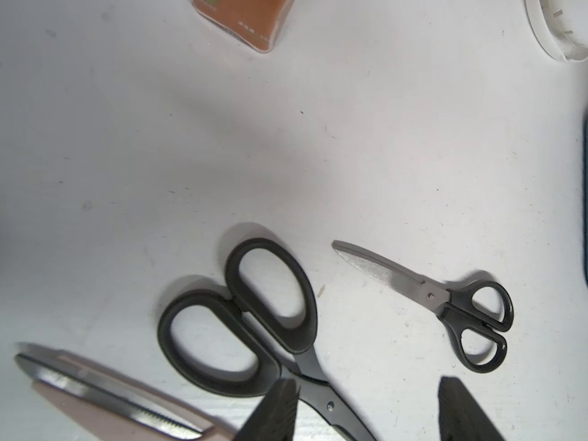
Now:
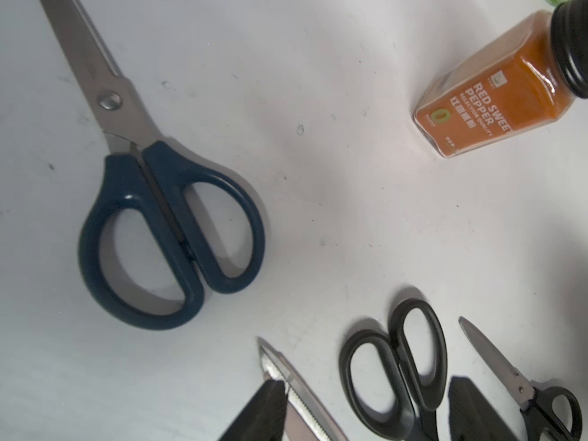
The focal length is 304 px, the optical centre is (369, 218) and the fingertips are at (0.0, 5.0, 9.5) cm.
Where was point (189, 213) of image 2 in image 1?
out of view
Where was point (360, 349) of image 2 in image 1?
[182, 315]
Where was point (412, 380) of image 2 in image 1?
[268, 329]
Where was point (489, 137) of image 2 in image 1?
[275, 2]
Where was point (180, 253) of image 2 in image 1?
out of view
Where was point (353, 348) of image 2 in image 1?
[169, 317]
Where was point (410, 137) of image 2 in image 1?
[200, 36]
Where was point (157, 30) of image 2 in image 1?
out of view
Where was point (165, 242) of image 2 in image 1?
out of view
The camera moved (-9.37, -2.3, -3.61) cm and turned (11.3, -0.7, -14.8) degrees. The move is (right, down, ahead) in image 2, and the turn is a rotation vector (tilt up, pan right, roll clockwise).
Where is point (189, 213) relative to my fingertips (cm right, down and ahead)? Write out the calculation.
Match in image 1: out of view, so can't triangulate
Estimated depth ≈ 13.1 cm
Right of the camera = (x - centre x) * depth / focal length = (189 - 369) * 13.1 / 304 = -7.8 cm
Down from the camera = (y - centre y) * depth / focal length = (213 - 218) * 13.1 / 304 = -0.2 cm
Offset = (right, down, depth) - fingertips = (-7.8, -0.2, 13.1) - (0.0, 5.0, 9.5) = (-7.8, -5.2, 3.6) cm
Between the fingers? no
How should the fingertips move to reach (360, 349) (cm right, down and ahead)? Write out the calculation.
Match in image 1: (182, 315)
Lens distortion: small
Corrected for the turn = (182, 315) rotated by (-11.3, 0.7, 14.8) degrees = (147, 328)
Disparity in x = 147 - 360 = -213 px
Pixels from centre = 147 - 369 = -222 px
Depth = (focal length * move right - pixels from centre * move ahead) / disparity = (304 * (-9.37) - (-222) * (-3.61)) / (-213) = (-2848.48 - 801.42) / (-213) = -3649.9 / (-213) = 17.1 cm
Right of the camera ≈ -0.5 cm
Down from the camera ≈ 6.9 cm
Offset = (right, down, depth) - fingertips = (-0.5, 6.9, 17.1) - (0.0, 5.0, 9.5) = (-0.5, 1.9, 7.6) cm
Between the fingers? no
